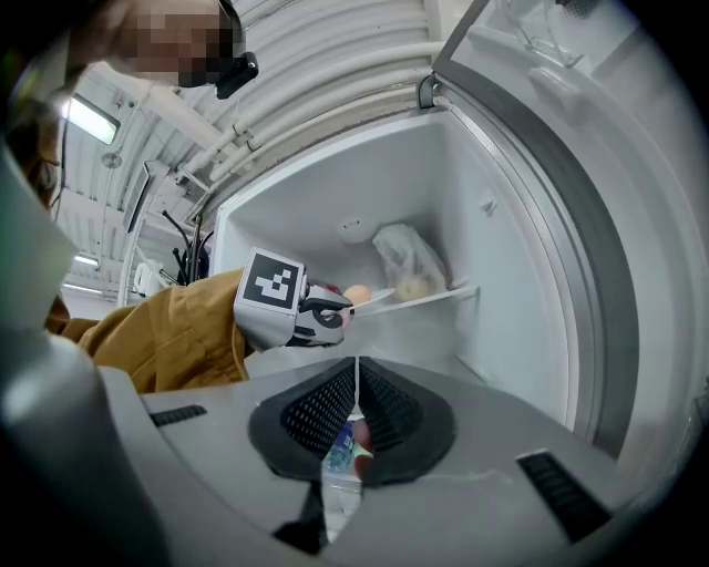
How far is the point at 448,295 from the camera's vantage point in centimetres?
27.3

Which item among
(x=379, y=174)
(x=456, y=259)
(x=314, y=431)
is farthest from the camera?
(x=456, y=259)

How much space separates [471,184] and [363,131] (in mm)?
172

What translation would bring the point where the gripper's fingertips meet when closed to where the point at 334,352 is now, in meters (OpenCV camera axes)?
(-0.069, 0.205, 0.454)

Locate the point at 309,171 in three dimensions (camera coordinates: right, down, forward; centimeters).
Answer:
(-7.2, -17.1, 23.2)

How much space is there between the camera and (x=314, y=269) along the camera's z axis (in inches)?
22.22

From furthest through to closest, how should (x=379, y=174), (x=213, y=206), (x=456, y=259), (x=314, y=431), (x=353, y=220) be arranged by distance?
(x=213, y=206) > (x=353, y=220) > (x=456, y=259) > (x=379, y=174) > (x=314, y=431)

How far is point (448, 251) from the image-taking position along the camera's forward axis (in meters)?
0.364

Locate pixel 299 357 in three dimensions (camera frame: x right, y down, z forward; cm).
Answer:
(-14.0, 19.4, 38.7)

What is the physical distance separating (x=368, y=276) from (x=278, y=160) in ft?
4.229

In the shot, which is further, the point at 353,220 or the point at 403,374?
the point at 353,220

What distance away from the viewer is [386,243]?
0.398m

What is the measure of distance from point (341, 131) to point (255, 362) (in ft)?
4.894

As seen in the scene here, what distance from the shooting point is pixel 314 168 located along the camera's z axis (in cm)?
23.0

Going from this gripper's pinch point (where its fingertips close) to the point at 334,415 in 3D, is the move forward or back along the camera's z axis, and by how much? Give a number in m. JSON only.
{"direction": "back", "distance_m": 0.025}

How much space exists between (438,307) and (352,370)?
0.488 m

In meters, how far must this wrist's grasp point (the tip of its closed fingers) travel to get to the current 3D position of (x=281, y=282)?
0.086

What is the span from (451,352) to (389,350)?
20.2cm

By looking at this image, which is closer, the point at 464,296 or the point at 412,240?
the point at 464,296

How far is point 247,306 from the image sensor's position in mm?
120

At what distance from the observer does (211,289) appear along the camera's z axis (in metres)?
0.138

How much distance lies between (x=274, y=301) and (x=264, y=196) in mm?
227

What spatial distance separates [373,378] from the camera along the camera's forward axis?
0.087m

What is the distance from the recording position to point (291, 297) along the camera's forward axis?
14.6 centimetres

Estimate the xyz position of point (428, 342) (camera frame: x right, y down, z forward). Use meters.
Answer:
(0.233, 0.203, 0.496)

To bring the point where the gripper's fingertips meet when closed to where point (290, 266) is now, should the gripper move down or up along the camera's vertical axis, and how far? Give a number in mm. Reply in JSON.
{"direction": "up", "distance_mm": 66}

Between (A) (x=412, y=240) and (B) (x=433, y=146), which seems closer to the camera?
(B) (x=433, y=146)
